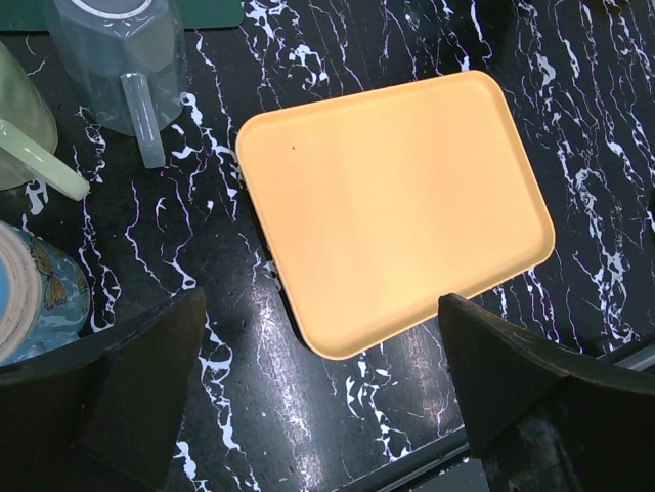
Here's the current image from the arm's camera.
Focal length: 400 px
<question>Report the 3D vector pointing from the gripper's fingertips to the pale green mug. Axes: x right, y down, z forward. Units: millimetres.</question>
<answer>(-185, -95, 96)</answer>
